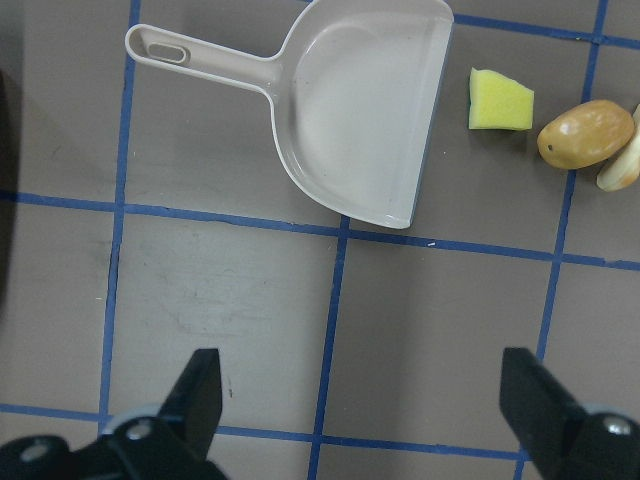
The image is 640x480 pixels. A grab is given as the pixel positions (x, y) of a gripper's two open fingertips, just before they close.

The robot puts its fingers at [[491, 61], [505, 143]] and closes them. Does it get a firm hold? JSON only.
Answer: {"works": true}

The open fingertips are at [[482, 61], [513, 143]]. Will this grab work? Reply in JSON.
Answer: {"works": true}

